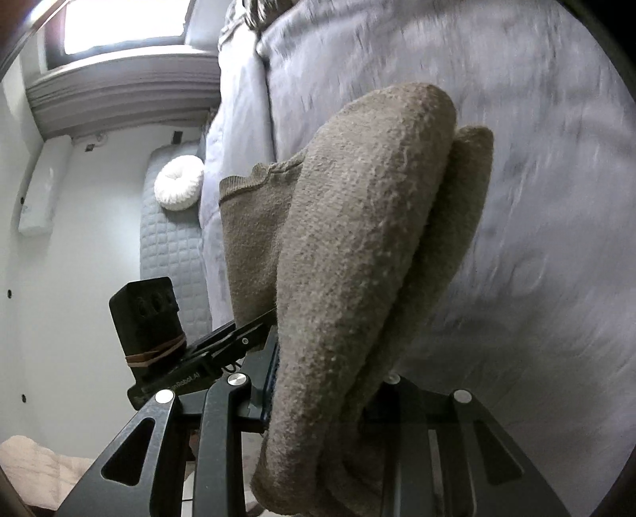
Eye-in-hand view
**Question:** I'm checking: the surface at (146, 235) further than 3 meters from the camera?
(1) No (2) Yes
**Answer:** (1) No

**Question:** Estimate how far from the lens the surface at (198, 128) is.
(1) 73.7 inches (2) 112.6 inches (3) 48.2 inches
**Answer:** (1) 73.7 inches

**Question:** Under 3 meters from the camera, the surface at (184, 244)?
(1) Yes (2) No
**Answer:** (1) Yes

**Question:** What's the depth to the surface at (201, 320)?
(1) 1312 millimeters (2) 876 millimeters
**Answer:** (1) 1312 millimeters

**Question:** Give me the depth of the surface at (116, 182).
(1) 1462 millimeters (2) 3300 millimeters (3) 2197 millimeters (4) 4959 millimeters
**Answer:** (1) 1462 millimeters

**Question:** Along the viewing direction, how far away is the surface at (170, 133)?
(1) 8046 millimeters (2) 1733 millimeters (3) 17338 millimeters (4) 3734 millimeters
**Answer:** (2) 1733 millimeters

